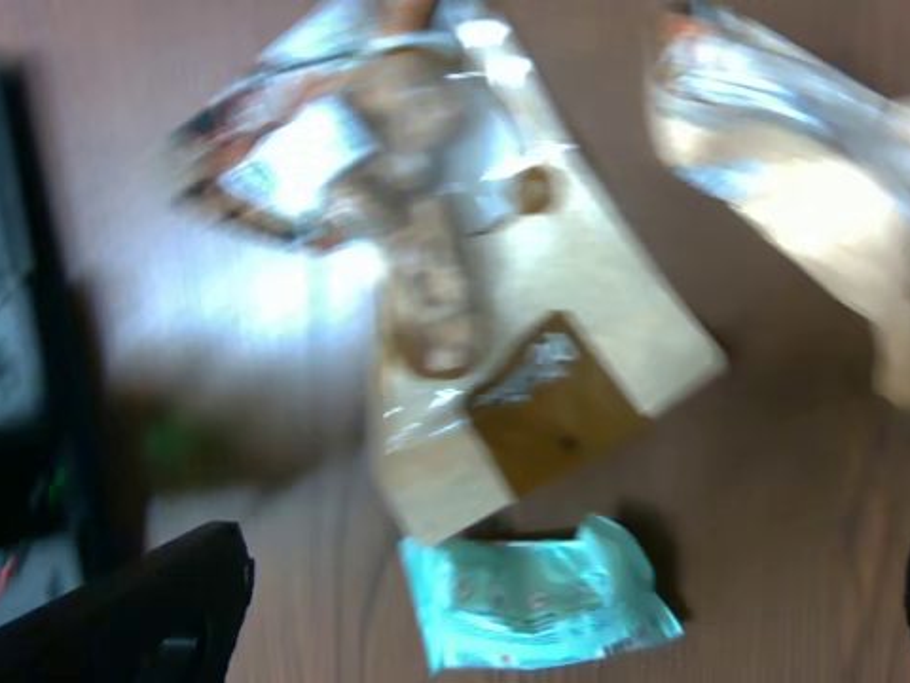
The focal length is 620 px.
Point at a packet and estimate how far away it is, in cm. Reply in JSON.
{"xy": [527, 606], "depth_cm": 28.1}
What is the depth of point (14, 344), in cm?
28.5
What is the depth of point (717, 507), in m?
0.303
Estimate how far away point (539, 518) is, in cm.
31.1
